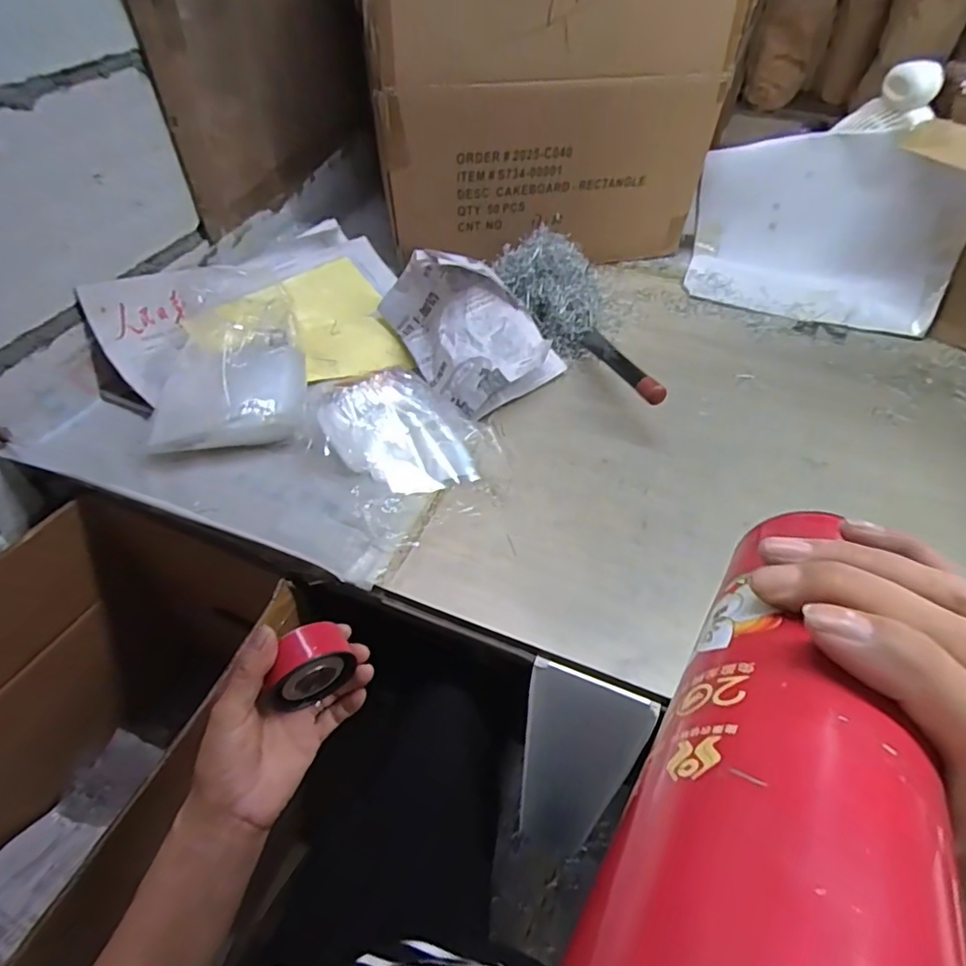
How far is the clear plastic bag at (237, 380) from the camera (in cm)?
73.1
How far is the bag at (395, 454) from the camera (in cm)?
68.4
